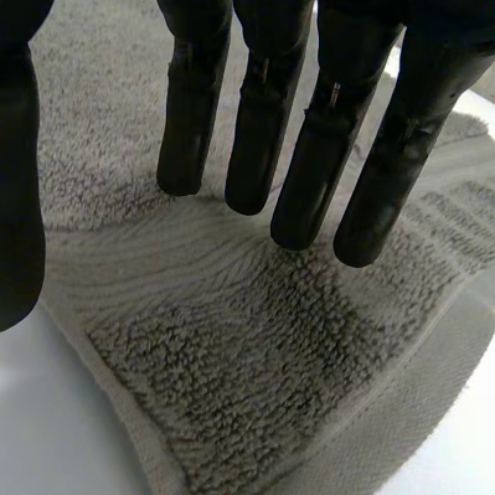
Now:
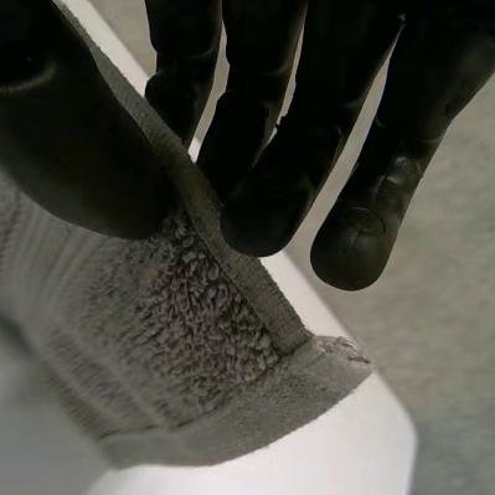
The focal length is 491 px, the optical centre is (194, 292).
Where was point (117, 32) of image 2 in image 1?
out of view
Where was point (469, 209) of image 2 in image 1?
out of view
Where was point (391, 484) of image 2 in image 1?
out of view
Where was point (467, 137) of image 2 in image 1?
out of view
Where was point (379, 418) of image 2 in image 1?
out of view
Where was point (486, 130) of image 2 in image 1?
out of view
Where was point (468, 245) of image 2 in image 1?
out of view
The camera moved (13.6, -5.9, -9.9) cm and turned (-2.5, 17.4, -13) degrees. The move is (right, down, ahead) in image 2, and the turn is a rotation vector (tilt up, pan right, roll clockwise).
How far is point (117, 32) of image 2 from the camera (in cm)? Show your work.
In image 1: out of view, so can't triangulate
Depth ≈ 80.8 cm
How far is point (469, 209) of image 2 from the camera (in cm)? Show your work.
In image 1: out of view, so can't triangulate
Depth ≈ 64.1 cm
